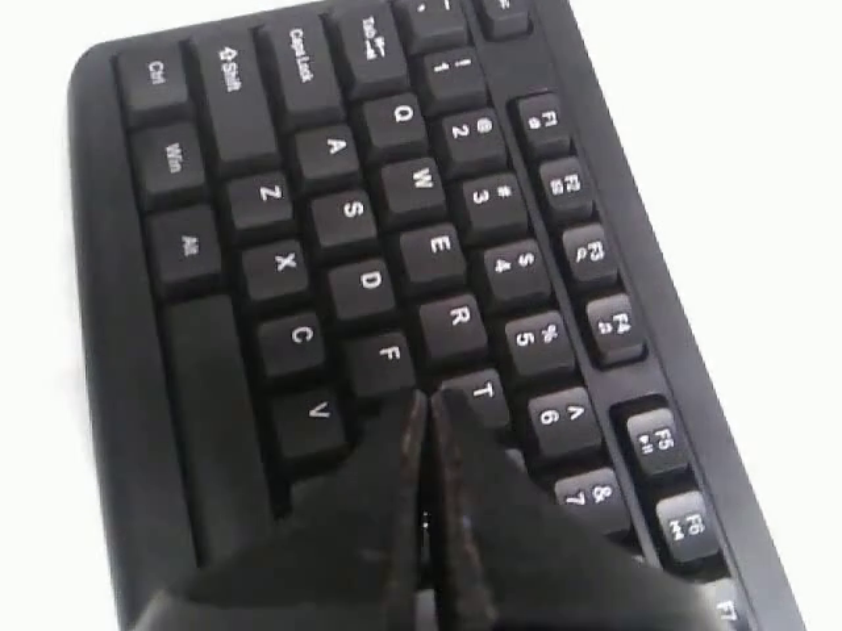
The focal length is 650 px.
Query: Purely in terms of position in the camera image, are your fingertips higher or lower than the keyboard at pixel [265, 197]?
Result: lower
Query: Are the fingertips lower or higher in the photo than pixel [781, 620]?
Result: higher
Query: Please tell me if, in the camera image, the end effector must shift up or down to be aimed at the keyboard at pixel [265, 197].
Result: up
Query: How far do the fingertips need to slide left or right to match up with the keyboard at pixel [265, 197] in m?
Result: left: 0.039 metres
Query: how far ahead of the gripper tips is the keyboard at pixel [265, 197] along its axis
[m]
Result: 0.059 metres
